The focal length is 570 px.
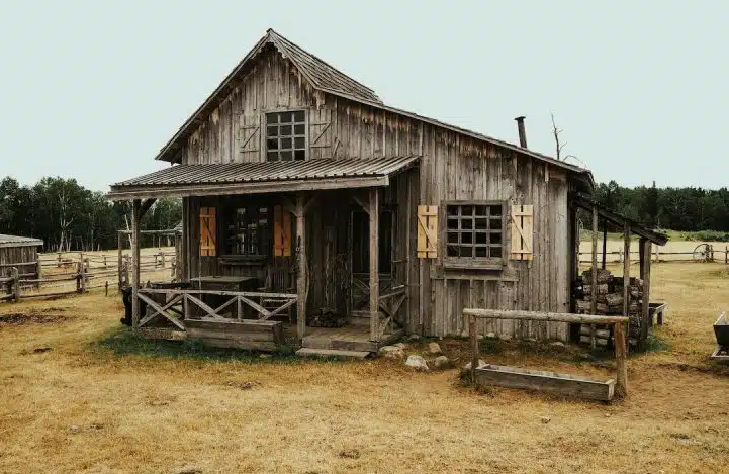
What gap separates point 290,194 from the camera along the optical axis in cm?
1269

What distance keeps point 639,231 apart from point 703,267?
26.2 meters

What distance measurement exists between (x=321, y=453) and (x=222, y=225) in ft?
30.2

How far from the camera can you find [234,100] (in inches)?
590

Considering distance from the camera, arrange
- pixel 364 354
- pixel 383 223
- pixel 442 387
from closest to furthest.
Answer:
pixel 442 387 < pixel 364 354 < pixel 383 223

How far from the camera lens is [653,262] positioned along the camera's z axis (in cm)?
3827

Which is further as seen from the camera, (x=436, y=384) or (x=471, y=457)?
(x=436, y=384)

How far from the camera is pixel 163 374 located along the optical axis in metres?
10.5

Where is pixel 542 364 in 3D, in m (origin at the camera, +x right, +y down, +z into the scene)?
(3.40, 2.43, 10.92)

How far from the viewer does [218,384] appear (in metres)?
9.77

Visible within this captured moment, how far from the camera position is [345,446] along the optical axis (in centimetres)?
680

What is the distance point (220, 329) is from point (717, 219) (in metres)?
76.6

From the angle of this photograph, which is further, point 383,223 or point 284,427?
point 383,223

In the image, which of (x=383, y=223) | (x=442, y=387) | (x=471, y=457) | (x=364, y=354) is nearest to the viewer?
(x=471, y=457)

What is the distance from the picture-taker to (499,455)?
648cm

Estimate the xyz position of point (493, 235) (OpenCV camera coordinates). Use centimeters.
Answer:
(287, -2, 1264)

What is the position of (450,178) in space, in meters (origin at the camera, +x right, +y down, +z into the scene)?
(1.93, -1.32, 12.77)

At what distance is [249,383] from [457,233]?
18.8 feet

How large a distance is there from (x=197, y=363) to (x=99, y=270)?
80.8 feet

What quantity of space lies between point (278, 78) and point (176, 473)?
1071 cm

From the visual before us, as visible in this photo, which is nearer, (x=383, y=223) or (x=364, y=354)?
(x=364, y=354)

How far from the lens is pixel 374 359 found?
442 inches

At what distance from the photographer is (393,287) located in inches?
514
